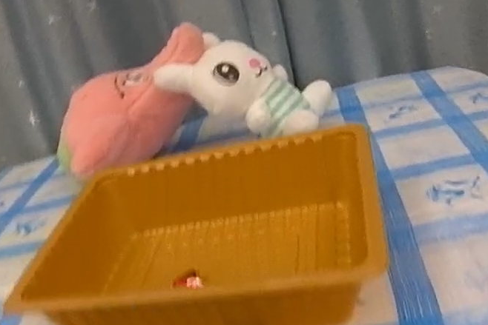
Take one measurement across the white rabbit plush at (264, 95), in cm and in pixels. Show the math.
Real size ≈ 15.3 cm
Edges: (193, 63), (319, 121)
Size in the image = √((319 − 193)² + (121 − 63)²) = 139 px
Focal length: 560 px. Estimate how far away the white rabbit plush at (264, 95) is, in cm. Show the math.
Distance from the camera = focal length × real size / size in the image = 560 × 15.3 / 139 = 61.6 cm
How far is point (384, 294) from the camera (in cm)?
38.5
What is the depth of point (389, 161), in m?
0.554
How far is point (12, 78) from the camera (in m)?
0.852
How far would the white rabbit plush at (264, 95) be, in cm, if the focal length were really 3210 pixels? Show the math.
Distance from the camera = focal length × real size / size in the image = 3210 × 15.3 / 139 = 353.3 cm
